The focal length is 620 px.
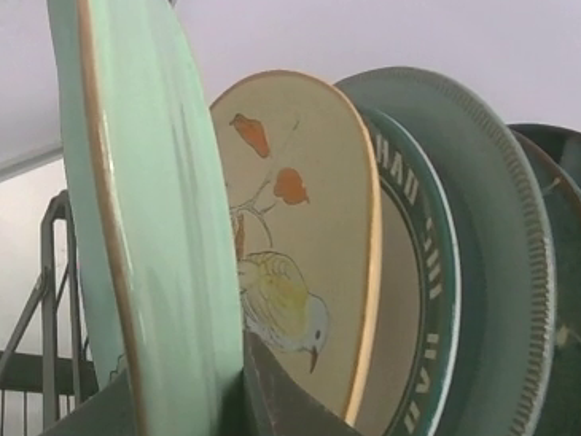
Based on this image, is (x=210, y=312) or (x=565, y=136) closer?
(x=210, y=312)

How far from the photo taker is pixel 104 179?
0.312ft

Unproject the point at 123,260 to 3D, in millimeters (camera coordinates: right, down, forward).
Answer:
(-26, 7, 95)

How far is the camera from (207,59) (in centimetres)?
75.7

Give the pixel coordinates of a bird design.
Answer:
(279, 303)

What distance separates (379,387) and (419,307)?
3.3 cm

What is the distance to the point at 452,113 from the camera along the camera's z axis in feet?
0.808

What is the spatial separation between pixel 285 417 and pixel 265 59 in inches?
26.23

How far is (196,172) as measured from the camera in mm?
120

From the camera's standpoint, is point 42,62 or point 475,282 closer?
point 475,282

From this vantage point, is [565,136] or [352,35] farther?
[352,35]

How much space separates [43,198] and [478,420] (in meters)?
0.572

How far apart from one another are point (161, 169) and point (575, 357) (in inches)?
7.45

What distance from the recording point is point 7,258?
0.578 m

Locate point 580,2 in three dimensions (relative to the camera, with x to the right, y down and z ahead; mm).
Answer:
(244, -182, 583)

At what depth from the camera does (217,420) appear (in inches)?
4.34

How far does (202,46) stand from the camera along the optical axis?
754mm

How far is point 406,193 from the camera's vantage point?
0.240 m
